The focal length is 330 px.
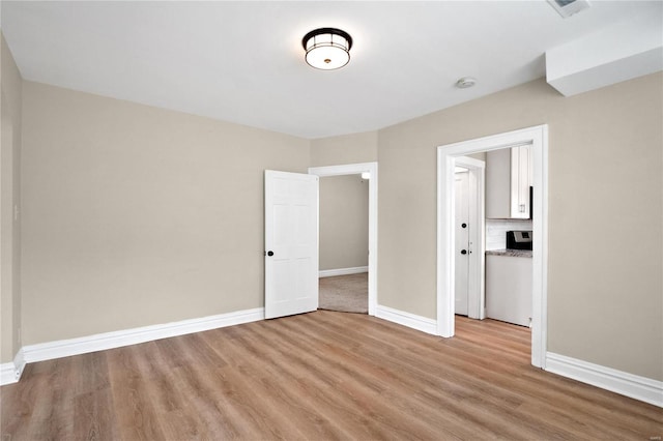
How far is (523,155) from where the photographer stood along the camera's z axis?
458 cm

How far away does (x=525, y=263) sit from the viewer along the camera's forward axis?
4301 millimetres

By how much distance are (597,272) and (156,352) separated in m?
4.15

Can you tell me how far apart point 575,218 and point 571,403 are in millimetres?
1449

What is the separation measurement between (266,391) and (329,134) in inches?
141

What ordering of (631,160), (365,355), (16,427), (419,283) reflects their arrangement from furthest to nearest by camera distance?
(419,283)
(365,355)
(631,160)
(16,427)

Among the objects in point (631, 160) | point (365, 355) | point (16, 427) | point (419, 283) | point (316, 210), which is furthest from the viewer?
point (316, 210)

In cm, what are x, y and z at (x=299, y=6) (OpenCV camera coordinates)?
(-20, -134, 208)

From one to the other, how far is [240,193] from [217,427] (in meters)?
2.93

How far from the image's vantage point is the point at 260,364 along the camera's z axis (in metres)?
3.13

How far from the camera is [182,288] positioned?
13.2ft

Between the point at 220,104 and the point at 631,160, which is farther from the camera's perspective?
the point at 220,104

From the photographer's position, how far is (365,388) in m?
2.68

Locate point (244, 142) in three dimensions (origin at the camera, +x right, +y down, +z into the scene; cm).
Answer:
(-118, -107, 455)

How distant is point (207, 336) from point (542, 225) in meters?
3.74

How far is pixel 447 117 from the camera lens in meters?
3.87

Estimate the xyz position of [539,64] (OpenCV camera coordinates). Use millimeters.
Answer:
(1756, -1318, 2807)

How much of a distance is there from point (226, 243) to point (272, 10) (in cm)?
296

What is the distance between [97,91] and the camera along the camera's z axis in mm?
3418

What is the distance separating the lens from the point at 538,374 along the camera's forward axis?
2.92 m

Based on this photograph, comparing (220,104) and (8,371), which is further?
(220,104)

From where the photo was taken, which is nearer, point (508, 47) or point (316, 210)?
point (508, 47)

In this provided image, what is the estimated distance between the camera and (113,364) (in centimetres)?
312
